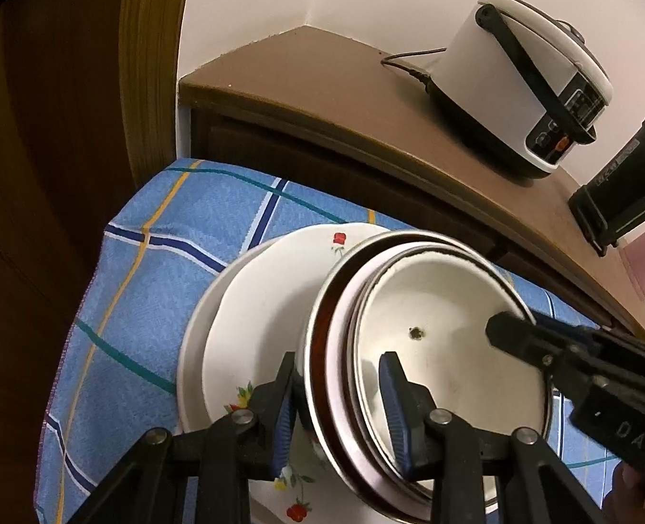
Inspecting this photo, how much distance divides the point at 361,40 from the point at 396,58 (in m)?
0.082

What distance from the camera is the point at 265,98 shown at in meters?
0.223

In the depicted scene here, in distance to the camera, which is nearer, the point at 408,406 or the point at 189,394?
the point at 408,406

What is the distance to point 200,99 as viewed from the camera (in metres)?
0.224

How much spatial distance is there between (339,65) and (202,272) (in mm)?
325

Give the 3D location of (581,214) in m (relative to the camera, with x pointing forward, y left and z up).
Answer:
(0.338, -0.421, 0.090)

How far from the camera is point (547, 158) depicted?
258 millimetres

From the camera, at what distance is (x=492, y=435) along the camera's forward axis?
6.3 cm

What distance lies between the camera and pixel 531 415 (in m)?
0.101

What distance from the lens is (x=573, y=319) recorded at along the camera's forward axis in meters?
0.272

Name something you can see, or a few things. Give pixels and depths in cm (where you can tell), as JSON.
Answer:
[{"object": "black appliance", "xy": [636, 171]}, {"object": "white rice cooker", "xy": [526, 85], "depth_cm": 19.8}, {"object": "brown wooden cabinet", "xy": [335, 76], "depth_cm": 29.7}]

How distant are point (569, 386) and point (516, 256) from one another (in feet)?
0.844

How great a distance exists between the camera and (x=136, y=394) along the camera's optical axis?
0.120 m

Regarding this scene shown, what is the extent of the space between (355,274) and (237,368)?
2.60 inches

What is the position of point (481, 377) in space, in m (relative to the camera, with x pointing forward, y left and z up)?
(0.136, -0.087, -0.063)

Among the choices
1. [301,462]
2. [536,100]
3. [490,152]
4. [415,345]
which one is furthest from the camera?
[490,152]

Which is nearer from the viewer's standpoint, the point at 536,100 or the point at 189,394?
the point at 189,394

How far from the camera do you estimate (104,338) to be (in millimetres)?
134
